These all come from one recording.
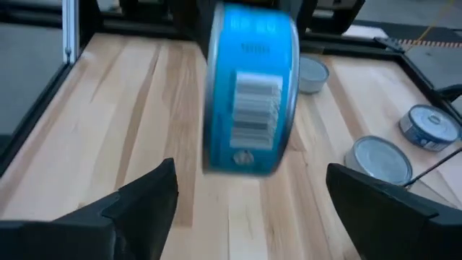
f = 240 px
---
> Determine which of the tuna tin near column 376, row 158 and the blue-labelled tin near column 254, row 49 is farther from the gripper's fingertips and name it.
the tuna tin
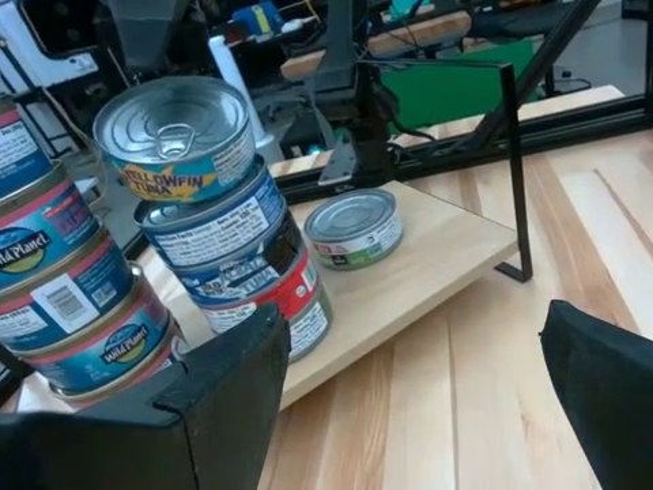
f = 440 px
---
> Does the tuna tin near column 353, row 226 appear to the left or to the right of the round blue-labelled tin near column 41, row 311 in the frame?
right
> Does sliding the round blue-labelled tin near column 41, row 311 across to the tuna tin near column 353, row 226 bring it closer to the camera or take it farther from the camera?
farther
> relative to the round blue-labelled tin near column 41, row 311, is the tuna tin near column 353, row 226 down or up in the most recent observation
up
